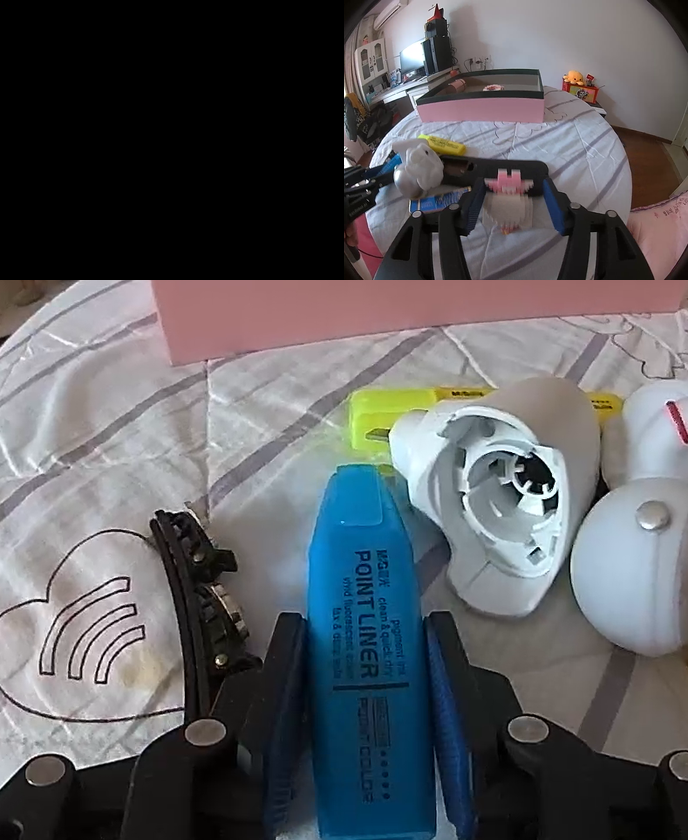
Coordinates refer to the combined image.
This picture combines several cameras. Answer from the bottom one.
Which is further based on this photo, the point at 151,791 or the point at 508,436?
the point at 508,436

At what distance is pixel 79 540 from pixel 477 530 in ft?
0.378

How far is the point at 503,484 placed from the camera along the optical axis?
133mm

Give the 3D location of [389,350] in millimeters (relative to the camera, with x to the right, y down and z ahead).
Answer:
(19, -86, 209)

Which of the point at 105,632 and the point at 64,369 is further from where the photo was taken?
the point at 64,369

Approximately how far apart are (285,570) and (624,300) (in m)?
0.226

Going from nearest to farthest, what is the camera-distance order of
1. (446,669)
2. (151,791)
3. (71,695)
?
1. (151,791)
2. (446,669)
3. (71,695)

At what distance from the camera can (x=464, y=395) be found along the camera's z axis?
0.553 feet

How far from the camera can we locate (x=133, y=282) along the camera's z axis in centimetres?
26.9

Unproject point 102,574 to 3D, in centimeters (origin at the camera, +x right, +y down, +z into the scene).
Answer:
(-6.8, 0.6, 14.2)

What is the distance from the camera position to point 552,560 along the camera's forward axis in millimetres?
124

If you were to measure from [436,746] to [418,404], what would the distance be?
0.106 metres

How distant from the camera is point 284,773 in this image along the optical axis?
8.7 centimetres

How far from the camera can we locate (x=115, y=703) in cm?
12.0

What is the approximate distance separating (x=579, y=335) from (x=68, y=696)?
24.6cm

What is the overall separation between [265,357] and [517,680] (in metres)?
0.161

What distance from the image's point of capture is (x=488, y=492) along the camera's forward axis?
132 mm

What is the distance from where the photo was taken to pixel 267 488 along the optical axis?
0.162 m

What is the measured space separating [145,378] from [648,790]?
21.7 centimetres

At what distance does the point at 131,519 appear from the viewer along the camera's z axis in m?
0.154

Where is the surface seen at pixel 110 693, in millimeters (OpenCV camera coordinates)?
(-57, 34, 121)

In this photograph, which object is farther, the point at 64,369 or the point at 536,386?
the point at 64,369

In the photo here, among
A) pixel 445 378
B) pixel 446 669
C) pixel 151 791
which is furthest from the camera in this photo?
pixel 445 378
